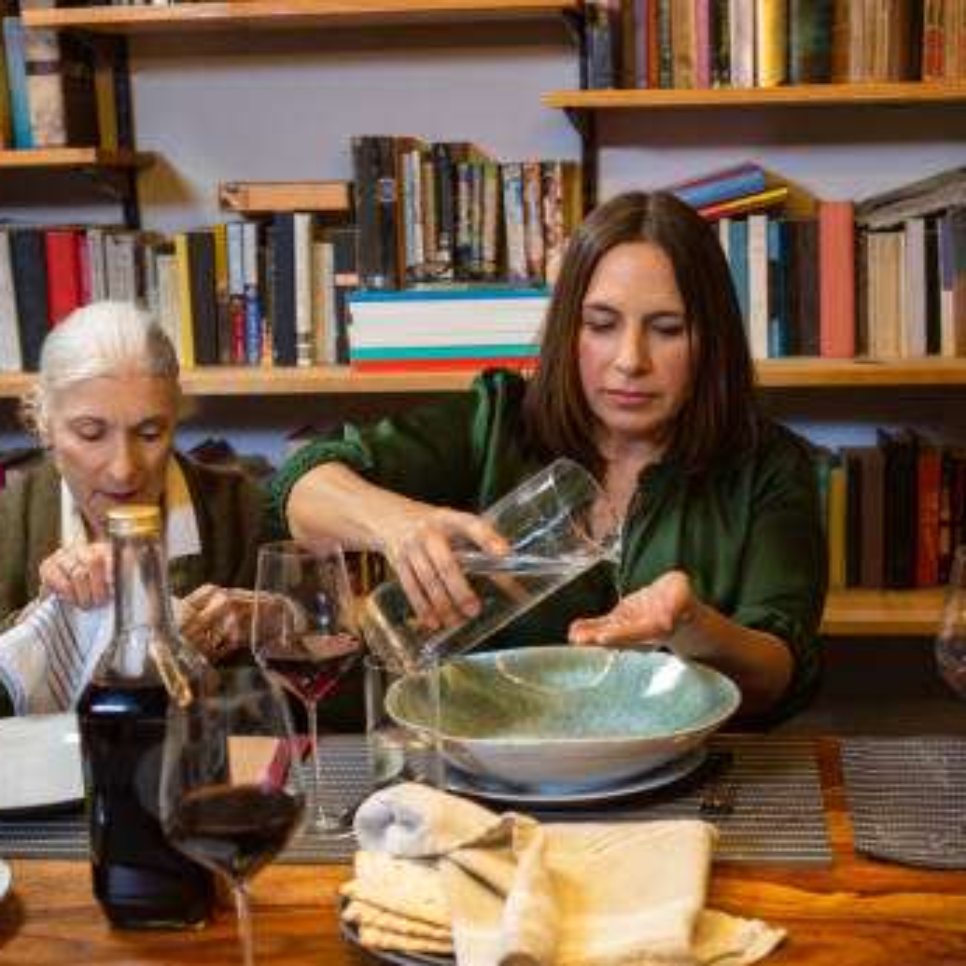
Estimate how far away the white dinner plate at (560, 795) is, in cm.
126.4
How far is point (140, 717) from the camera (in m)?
1.037
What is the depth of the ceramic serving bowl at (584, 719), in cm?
146.0
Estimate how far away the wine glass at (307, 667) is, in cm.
121.4
